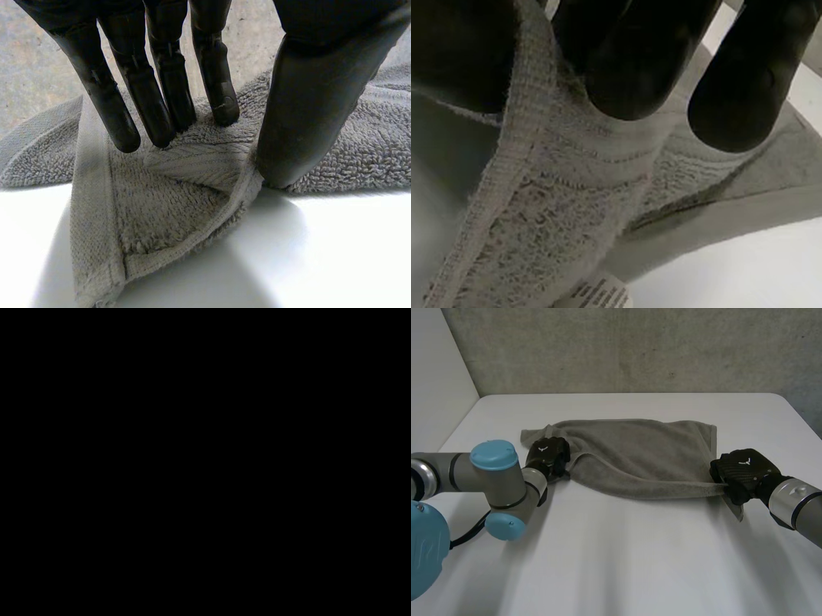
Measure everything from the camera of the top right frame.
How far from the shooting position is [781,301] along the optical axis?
0.290 metres

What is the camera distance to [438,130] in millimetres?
225

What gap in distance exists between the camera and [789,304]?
291 millimetres

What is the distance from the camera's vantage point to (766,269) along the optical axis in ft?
0.995

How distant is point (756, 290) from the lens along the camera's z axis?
0.285 metres

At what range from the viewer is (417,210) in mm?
196

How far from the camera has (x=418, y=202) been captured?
199 millimetres

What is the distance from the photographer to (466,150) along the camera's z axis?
22.4 centimetres

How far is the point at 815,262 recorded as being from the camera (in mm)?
335
